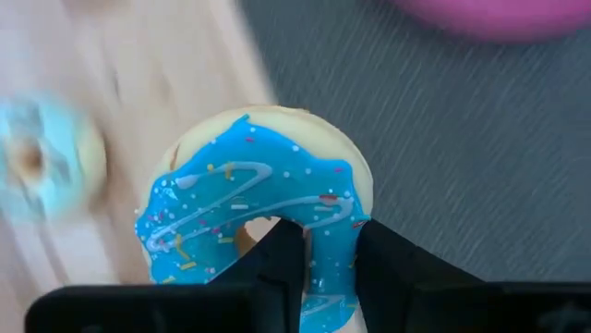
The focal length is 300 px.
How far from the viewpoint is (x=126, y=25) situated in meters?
0.202

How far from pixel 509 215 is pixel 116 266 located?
0.270 metres

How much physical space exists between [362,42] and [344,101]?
0.128 ft

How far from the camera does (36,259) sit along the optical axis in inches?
8.59

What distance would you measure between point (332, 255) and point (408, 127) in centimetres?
13.2

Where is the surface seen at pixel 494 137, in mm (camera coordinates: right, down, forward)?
(125, -20, 190)

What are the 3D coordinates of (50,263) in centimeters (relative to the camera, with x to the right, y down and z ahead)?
(-18.0, 6.9, 21.8)

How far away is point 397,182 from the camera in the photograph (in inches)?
7.71

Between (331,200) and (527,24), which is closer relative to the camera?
(331,200)

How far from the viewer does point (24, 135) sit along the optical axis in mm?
182

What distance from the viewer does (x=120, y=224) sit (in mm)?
212

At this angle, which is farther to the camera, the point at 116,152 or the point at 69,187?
the point at 116,152

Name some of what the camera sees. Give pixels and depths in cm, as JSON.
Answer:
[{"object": "blue donut", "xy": [254, 208], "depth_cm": 8.7}]

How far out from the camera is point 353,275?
9.2cm

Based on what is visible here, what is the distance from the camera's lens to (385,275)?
0.233 ft

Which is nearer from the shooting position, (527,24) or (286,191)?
(286,191)

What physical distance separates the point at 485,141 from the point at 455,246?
70 mm

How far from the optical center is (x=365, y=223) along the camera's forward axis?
3.58 inches
